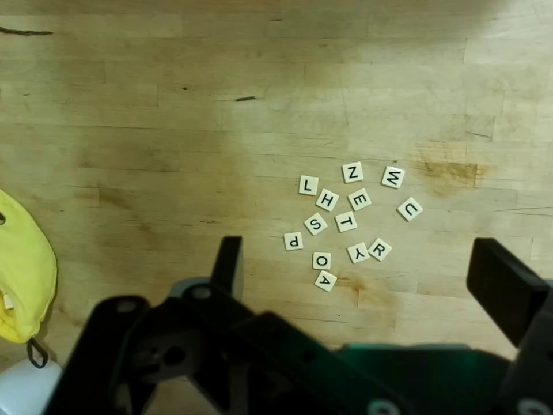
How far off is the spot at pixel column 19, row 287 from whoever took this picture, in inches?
It's 19 in away.
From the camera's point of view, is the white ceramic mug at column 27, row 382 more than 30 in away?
no
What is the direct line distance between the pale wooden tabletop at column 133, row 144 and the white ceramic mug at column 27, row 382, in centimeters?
Just about 31 cm.
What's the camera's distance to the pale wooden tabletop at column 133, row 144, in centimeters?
About 47 cm.
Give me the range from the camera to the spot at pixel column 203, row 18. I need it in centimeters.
43 cm from the camera.
